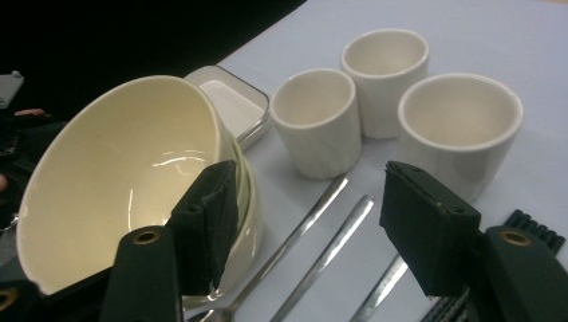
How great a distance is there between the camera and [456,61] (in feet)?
0.934

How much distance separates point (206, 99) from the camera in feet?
0.494

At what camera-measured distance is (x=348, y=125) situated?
0.203 meters

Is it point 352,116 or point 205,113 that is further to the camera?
point 352,116

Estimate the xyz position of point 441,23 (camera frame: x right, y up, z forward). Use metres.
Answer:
(0.179, 0.156, 0.327)

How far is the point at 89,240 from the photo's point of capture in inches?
6.89

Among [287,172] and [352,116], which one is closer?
[352,116]

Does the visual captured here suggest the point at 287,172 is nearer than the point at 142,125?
No

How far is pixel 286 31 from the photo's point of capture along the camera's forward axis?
1.345 feet

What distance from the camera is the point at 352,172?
0.791 ft

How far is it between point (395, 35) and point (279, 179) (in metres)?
0.150

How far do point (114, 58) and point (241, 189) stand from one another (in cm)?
37.0

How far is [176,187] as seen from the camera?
0.657 feet

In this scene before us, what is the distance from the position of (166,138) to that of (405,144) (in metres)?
0.157

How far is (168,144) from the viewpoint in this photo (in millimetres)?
202

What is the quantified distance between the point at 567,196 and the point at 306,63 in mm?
266

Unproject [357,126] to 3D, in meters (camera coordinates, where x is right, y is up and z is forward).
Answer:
(0.055, 0.026, 0.217)

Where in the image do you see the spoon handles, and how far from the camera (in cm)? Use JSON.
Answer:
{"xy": [315, 212], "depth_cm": 22.8}

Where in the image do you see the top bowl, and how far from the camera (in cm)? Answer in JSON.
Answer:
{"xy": [113, 175], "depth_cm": 19.6}
